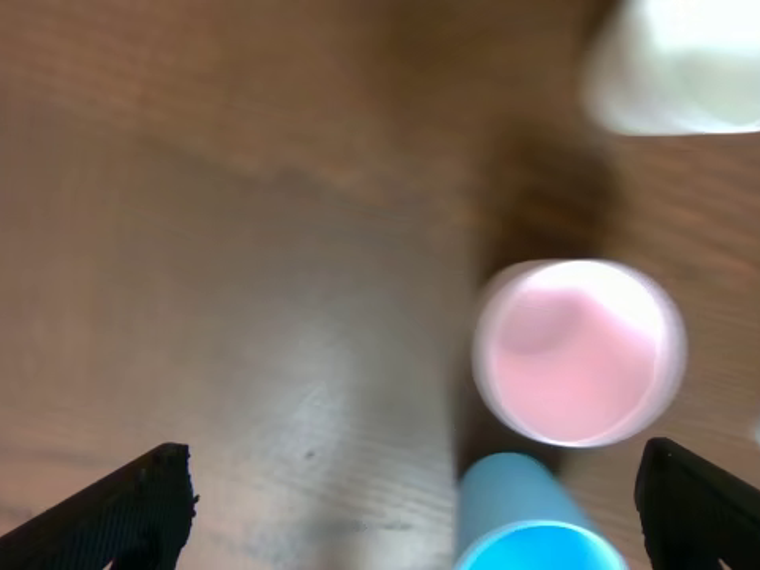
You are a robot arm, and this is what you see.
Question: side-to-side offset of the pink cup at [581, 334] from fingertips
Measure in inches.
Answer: Right: 3.6 inches.

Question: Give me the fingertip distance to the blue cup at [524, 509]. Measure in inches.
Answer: Roughly 6.2 inches.

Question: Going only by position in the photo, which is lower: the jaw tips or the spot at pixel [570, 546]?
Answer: The spot at pixel [570, 546].

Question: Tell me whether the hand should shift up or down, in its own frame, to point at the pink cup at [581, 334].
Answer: Down.

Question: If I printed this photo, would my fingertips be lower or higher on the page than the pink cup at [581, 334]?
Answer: Lower.

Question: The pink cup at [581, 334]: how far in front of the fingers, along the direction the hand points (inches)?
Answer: Roughly 6.2 inches.

